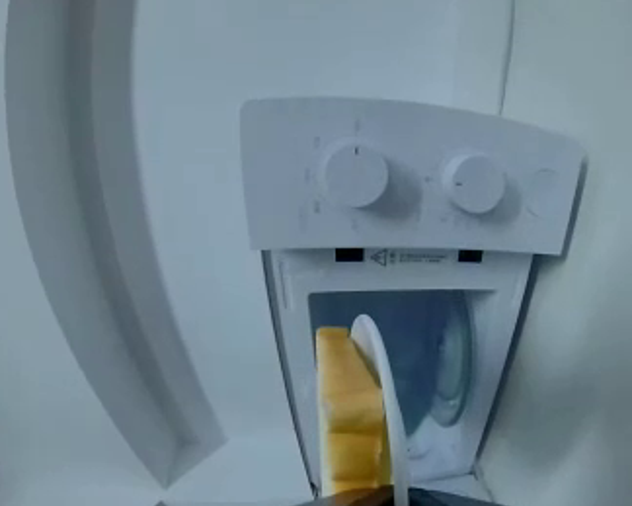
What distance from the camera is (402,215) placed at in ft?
0.648

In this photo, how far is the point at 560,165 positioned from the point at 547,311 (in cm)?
14.2

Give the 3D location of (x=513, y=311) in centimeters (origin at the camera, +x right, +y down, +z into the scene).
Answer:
(19.6, 5.1, 24.7)

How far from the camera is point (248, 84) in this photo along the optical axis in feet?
1.691

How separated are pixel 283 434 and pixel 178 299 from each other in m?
0.452

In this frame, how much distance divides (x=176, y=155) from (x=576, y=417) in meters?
0.694

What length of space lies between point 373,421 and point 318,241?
13.1 centimetres

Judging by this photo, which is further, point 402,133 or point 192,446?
point 192,446

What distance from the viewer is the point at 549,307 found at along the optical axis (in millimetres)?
221

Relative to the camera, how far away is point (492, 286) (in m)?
0.239

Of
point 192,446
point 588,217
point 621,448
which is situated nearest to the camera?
point 621,448

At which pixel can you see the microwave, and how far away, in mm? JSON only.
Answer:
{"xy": [414, 194], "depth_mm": 193}

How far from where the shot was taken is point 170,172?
56.9 cm

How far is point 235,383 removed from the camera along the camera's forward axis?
0.698 m

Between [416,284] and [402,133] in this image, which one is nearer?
[402,133]

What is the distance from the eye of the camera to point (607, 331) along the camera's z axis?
145mm

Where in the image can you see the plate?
[398,442]

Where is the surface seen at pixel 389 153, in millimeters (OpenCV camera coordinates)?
(43, -64, 188)

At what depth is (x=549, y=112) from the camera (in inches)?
9.39
